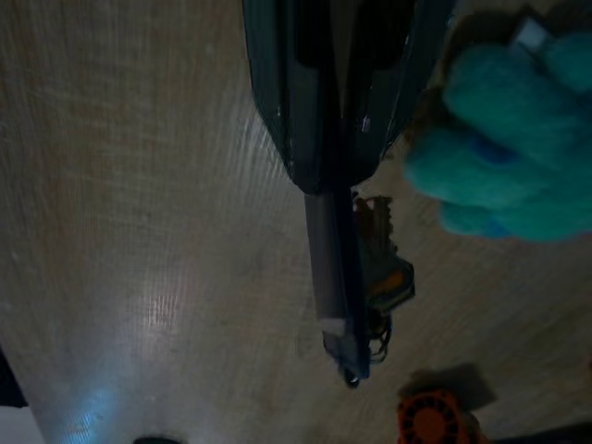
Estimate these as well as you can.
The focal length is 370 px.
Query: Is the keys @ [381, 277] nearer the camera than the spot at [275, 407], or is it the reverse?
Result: The keys @ [381, 277].
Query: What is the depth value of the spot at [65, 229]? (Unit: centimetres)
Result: 19.5 centimetres.
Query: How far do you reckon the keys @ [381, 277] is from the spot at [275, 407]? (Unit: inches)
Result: 12.1 inches.
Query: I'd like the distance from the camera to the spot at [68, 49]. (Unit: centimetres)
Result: 13.3 centimetres.
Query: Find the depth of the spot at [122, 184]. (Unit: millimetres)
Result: 173 millimetres.
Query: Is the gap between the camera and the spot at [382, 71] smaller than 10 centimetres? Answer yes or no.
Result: Yes.
